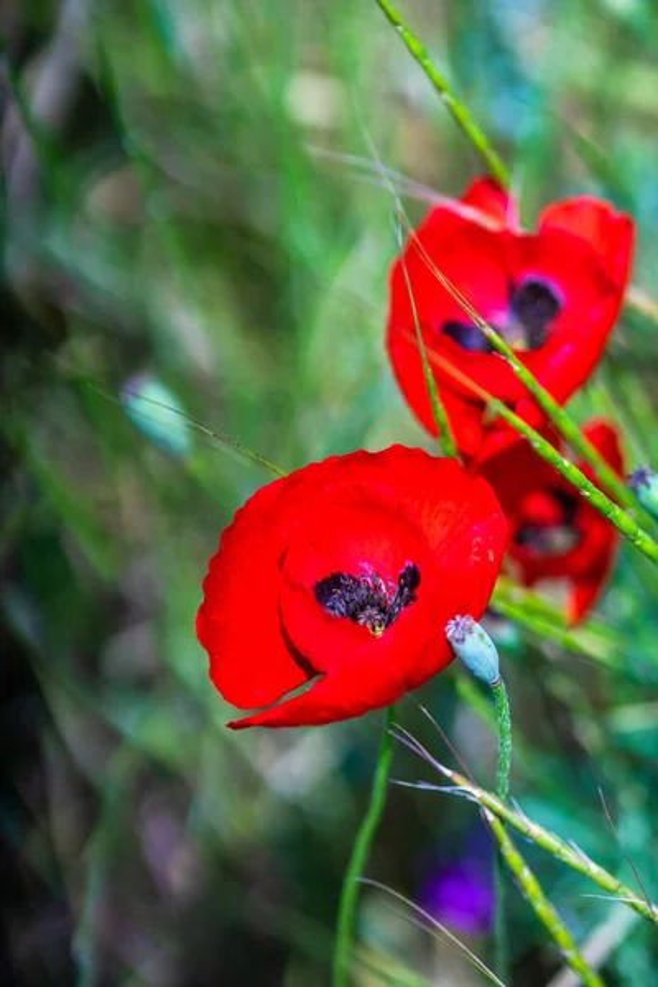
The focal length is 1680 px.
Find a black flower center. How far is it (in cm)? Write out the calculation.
Pixel: (515, 321)
Edge pixels: (456, 342), (560, 301)
Apparent size = √((560 - 456)² + (342 - 301)²) = 112 px
True size ≈ 2.4 cm
Depth = focal length · true size / apparent size = 1680 · 2.4 / 112 = 36.0 cm
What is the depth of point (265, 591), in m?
0.303
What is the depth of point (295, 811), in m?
0.515
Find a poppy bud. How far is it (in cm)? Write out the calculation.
Pixel: (157, 413)
Edge pixels: (130, 379), (186, 454)
Apparent size = √((186 - 130)² + (454 - 379)²) = 94 px
True size ≈ 2.1 cm
Depth = focal length · true size / apparent size = 1680 · 2.1 / 94 = 37.5 cm
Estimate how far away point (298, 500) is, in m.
0.298
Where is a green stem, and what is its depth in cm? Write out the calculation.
Pixel: (502, 793)
Edge pixels: (502, 681), (502, 977)
Apparent size = 977 - 681 = 296 px
True size ≈ 4.9 cm
Depth = focal length · true size / apparent size = 1680 · 4.9 / 296 = 27.8 cm
